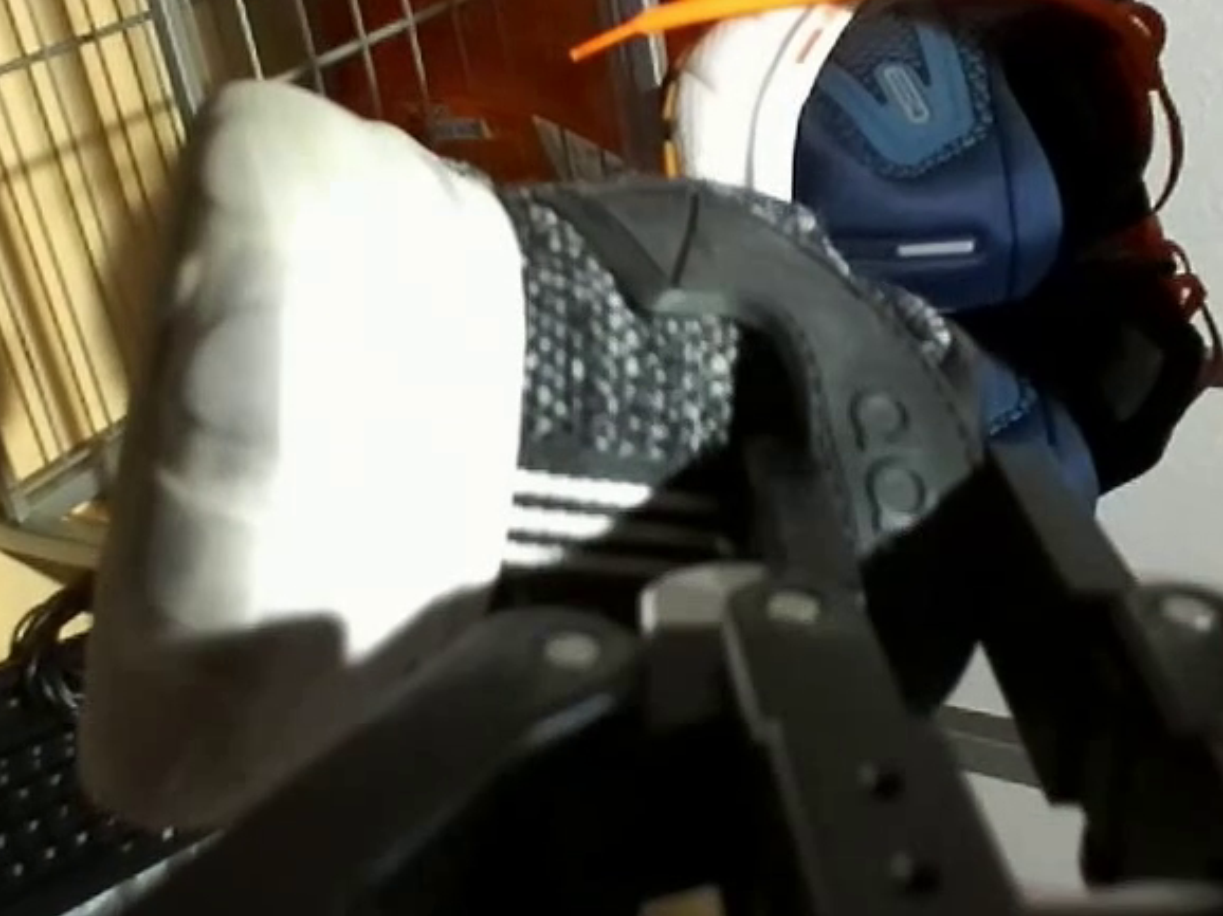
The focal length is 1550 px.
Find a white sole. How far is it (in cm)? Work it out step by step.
Position in the image: (314, 491)
Endpoints: (127, 437), (509, 515)
Size in pixels = √((509 − 127)² + (515 − 437)²) = 390 px
Actual size ≈ 3.9 cm
Distance = focal length × actual size / size in pixels = 1550 × 3.9 / 390 = 15.5 cm
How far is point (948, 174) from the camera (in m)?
0.410
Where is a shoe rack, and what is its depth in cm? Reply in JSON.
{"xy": [22, 68], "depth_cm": 75.9}
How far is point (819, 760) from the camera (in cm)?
10.0
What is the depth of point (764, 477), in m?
0.158
